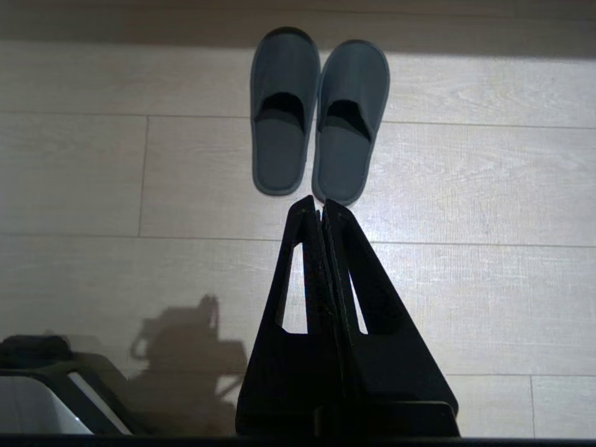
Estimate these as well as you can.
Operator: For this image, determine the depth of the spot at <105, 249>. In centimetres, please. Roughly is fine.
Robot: It's 60 centimetres away.
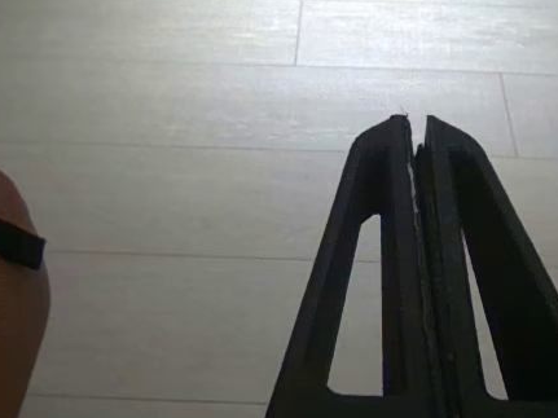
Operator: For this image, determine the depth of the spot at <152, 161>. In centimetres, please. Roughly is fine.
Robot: It's 113 centimetres away.
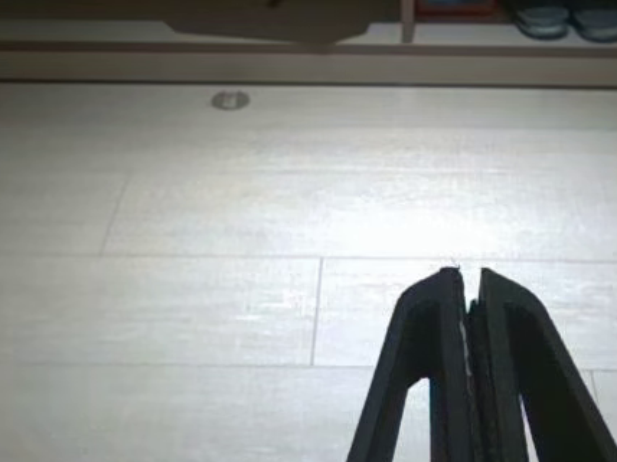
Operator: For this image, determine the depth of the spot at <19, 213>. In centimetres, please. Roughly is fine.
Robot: It's 130 centimetres away.
